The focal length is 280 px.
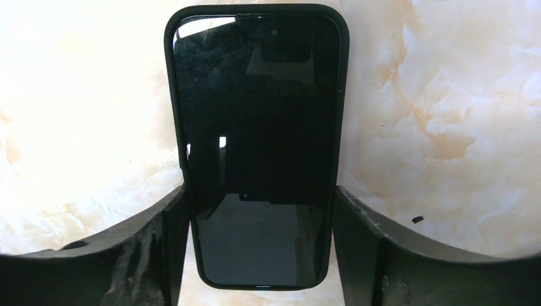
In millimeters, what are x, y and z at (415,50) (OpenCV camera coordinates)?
(65, -47, 122)

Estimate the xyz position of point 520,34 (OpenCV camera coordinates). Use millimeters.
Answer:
(109, -53, 120)

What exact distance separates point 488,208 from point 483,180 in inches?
0.78

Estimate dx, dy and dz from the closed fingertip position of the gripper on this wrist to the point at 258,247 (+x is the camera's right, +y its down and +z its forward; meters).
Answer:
(-0.003, 0.032, 0.007)

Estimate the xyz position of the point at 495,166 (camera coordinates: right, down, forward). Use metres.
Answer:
(0.120, 0.006, 0.145)

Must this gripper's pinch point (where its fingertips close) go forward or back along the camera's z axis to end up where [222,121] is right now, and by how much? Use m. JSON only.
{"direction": "back", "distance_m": 0.020}

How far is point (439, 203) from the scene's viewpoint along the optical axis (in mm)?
154

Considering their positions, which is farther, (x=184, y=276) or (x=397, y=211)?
(x=184, y=276)

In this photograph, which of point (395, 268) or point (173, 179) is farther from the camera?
point (173, 179)

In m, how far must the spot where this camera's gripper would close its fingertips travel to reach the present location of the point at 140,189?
0.068

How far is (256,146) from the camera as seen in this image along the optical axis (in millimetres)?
133

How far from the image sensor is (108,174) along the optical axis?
0.484 feet

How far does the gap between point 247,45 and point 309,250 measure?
0.113m

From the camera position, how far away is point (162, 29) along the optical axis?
11.9 cm

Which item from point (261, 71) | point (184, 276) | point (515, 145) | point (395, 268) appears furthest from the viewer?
point (184, 276)

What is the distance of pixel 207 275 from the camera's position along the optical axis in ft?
0.541

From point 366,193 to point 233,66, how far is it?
96 millimetres

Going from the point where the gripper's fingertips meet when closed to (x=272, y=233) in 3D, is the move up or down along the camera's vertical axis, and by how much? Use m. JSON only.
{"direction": "down", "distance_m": 0.023}

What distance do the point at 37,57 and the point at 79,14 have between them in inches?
1.16

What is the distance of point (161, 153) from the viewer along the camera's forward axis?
142 millimetres

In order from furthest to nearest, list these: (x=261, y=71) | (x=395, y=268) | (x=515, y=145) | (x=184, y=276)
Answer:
(x=184, y=276), (x=515, y=145), (x=261, y=71), (x=395, y=268)

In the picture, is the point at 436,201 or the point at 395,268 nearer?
the point at 395,268

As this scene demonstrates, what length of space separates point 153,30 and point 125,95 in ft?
0.110

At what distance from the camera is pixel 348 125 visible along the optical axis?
0.136m

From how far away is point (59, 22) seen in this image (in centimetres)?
11.8

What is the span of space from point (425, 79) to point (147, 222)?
13.2cm

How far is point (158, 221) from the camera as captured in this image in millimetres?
96
